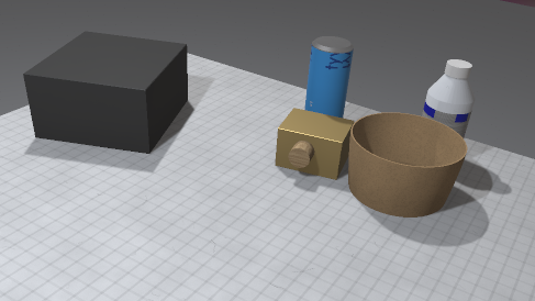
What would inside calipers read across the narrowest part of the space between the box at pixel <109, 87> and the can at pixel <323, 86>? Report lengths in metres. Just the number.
0.181

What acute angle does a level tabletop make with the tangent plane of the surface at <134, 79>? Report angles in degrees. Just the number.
0

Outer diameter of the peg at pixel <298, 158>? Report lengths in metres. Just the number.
0.026

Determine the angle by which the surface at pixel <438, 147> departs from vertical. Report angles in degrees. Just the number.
6

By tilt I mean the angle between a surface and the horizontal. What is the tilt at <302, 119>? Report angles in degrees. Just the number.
0

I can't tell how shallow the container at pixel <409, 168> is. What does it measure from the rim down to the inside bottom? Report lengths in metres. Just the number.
0.063

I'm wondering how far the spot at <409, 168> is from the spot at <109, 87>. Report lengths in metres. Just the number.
0.360

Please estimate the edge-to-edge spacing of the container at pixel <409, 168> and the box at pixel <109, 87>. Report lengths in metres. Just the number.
0.244

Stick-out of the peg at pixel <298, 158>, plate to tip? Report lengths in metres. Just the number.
0.021

